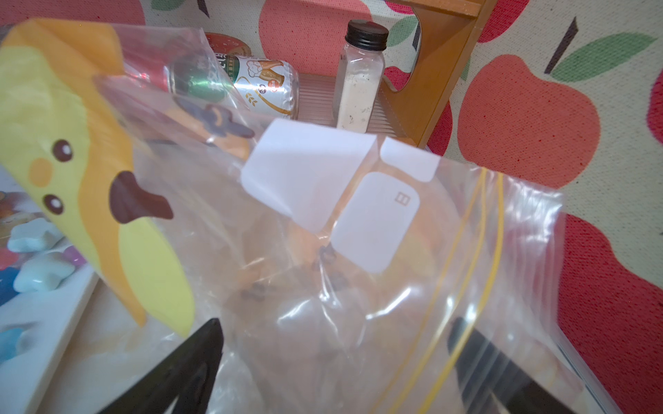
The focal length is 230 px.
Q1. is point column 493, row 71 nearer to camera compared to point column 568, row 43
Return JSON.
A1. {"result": false}

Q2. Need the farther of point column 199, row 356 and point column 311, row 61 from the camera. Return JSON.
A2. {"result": "point column 311, row 61"}

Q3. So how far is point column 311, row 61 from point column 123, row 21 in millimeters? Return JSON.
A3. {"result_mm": 275}

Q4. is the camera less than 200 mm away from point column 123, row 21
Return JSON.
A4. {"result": false}

